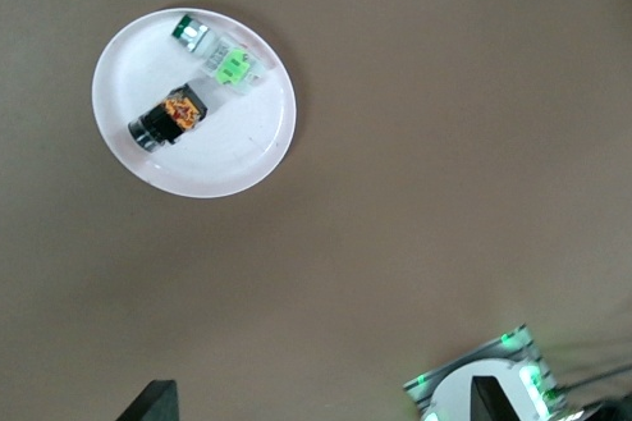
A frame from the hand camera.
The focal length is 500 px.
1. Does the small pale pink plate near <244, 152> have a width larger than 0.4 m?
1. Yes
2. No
2. No
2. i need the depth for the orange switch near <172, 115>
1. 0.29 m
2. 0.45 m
2. 0.45 m
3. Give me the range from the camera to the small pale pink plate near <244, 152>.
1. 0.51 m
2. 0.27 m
1. 0.51 m
